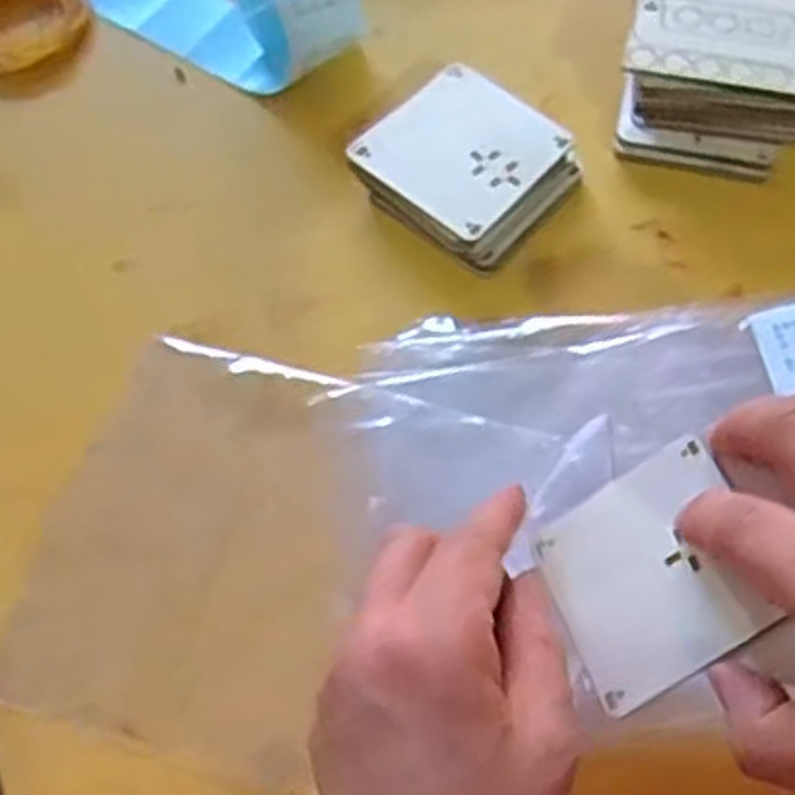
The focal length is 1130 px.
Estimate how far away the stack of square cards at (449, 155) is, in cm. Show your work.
Endpoints: (405, 99), (534, 230)
Physical span ≈ 8.3 cm
Apparent span = sqrt((534 - 405)^2 + (230 - 99)^2) = 184 px
Distance from the camera = focal length * physical span / apparent span = 1130 * 8.3 / 184 = 51.0 cm
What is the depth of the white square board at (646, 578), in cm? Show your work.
Endpoints: (549, 595), (731, 484)
Physical span ≈ 7.2 cm
Apparent span = sqrt((731 - 549)^2 + (595 - 484)^2) = 213 px
Distance from the camera = focal length * physical span / apparent span = 1130 * 7.2 / 213 = 38.2 cm
